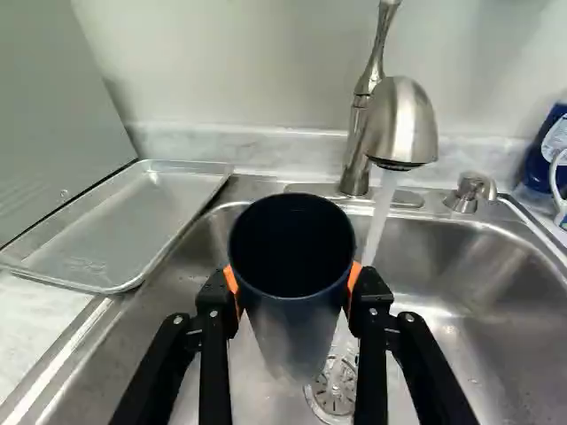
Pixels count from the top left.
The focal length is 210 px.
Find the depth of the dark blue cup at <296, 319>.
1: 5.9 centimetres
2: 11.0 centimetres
2
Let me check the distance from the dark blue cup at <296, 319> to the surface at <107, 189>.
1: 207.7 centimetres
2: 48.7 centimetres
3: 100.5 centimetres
2
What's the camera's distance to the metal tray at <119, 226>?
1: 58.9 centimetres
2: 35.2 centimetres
2
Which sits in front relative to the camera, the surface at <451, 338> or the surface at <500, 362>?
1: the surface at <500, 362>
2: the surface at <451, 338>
1
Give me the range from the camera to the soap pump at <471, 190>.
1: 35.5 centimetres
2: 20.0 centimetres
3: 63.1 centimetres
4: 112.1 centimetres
1
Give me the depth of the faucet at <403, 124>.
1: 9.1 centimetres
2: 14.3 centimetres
2
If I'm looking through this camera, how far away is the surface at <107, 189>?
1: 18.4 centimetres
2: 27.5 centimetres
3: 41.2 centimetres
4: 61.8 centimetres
3
